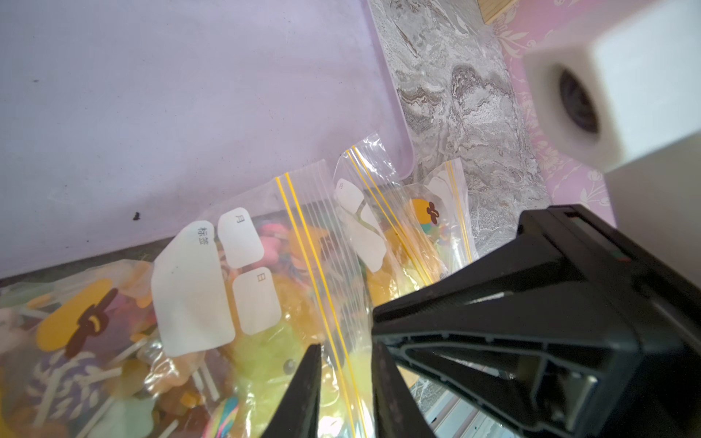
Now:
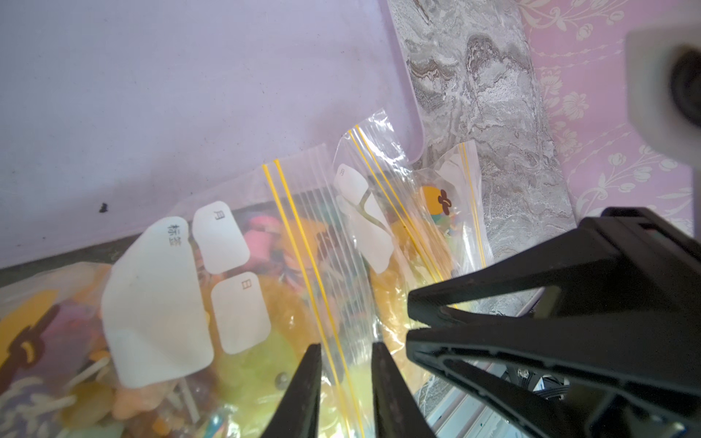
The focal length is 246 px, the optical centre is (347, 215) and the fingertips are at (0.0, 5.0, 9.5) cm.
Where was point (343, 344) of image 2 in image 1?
[344, 335]
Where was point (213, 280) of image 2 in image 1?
[234, 273]
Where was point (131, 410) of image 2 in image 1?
[164, 384]
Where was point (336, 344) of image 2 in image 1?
[337, 334]
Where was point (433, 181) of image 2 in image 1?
[423, 195]
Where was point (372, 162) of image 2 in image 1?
[368, 178]
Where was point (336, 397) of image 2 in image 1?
[337, 379]
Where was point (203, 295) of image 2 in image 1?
[226, 286]
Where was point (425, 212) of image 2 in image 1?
[415, 222]
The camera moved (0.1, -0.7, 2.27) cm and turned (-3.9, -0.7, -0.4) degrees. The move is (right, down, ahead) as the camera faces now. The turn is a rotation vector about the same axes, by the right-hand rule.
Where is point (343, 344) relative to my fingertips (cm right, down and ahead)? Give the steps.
Match in image 1: (344, 335)
Lens distortion: small
Corrected for the turn = (344, 335) rotated by (3.9, 0.7, 0.4) degrees = (346, 315)
Shift in y = 315 − 344 = -29 px
Pixels from centre = 315 − 215 = 100 px
Depth = (focal length × move down − pixels from centre × move ahead) / shift = (246 × (-0.7) − 100 × 2.27) / (-29) = (-172.2 − 227) / (-29) = -399.2 / (-29) = 13.8 cm
Right of the camera ≈ -0.2 cm
Down from the camera ≈ 6.8 cm
From the fingertips = (right, down, depth) − fingertips = (-0.2, 6.8, 13.8) − (0.0, 5.0, 9.5) = (-0.2, 1.8, 4.3) cm
Would the fingertips close on that exact spot? no
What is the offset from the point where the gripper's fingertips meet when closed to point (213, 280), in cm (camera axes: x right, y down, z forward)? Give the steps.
Match in image 1: (234, 273)
Lens distortion: small
Corrected for the turn = (234, 273) rotated by (3.9, 0.7, 0.4) degrees = (239, 255)
Shift in x = 239 − 213 = 26 px
Pixels from centre = 239 − 347 = -108 px
Depth = (focal length × move right − pixels from centre × move ahead) / shift = (246 × 0.1 − (-108) × 2.27) / 26 = (24.6 − (-245.16)) / 26 = 269.76 / 26 = 10.4 cm
Right of the camera ≈ -5.7 cm
Down from the camera ≈ 2.6 cm
From the fingertips = (right, down, depth) − fingertips = (-5.7, 2.6, 10.4) − (0.0, 5.0, 9.5) = (-5.7, -2.4, 0.9) cm
Would the fingertips close on that exact spot? no
